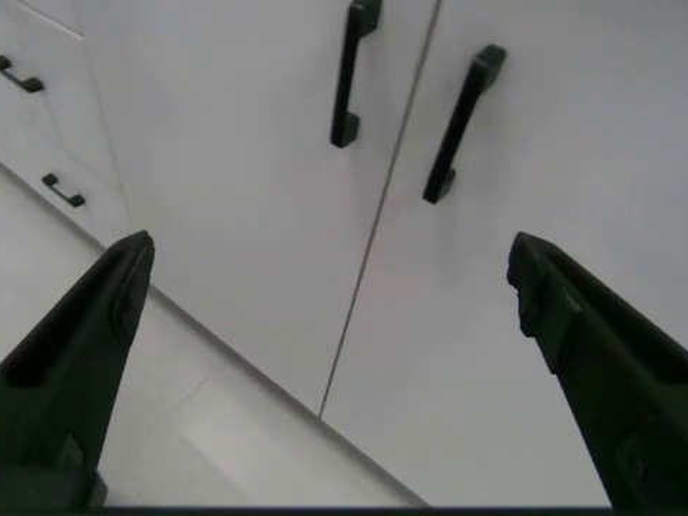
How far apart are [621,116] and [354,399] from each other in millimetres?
421

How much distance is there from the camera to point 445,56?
26.3 centimetres

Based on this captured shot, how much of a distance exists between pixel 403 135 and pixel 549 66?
0.317 feet

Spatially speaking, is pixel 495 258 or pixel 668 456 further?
pixel 495 258

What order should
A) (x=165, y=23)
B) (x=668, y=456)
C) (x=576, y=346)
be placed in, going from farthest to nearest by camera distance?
(x=165, y=23)
(x=576, y=346)
(x=668, y=456)

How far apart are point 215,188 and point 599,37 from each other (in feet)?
1.198

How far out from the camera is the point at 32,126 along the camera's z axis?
71.2cm

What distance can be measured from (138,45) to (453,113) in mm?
327

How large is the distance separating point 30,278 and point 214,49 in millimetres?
757

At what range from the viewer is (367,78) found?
0.979ft

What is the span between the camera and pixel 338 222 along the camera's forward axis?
1.295 ft

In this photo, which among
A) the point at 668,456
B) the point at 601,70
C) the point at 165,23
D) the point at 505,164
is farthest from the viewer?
the point at 165,23

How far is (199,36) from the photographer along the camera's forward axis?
366 mm

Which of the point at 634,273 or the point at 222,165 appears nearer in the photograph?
the point at 634,273

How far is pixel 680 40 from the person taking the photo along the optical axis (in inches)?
7.96

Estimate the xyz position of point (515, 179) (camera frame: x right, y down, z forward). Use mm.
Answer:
(97, -45, 279)

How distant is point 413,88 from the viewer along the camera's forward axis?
0.285m

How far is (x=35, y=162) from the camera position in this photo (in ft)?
2.615

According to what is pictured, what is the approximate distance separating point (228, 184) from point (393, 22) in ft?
0.817

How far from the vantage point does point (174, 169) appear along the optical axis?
51.2 centimetres

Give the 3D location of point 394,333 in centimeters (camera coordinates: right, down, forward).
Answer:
(4.4, 6.9, 43.3)

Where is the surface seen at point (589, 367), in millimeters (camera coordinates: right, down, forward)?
(47, 21, 94)

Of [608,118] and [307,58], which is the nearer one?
[608,118]
